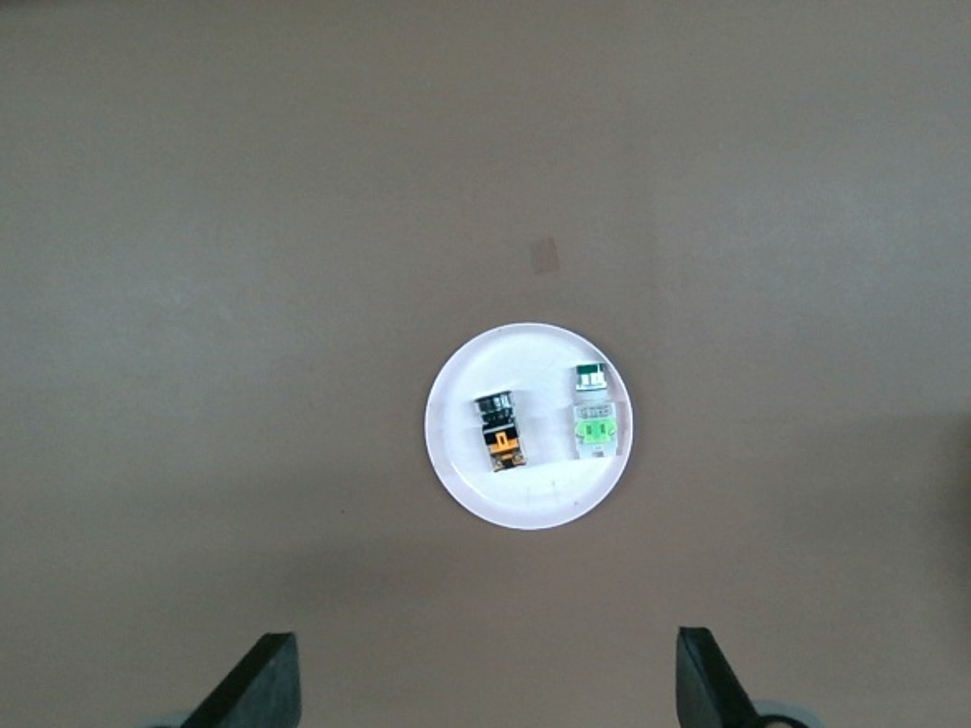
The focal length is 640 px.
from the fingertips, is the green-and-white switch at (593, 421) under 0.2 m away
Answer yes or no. No.
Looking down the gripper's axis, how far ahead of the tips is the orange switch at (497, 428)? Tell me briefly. Around 0.393 m to go.
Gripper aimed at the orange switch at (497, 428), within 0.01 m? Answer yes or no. No.
